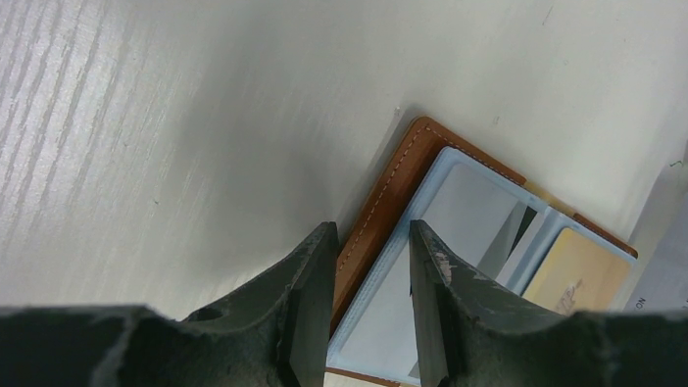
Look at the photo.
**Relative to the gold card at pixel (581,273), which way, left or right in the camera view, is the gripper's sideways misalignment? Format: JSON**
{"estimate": "left"}

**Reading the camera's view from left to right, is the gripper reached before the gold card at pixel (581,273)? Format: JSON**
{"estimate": "yes"}

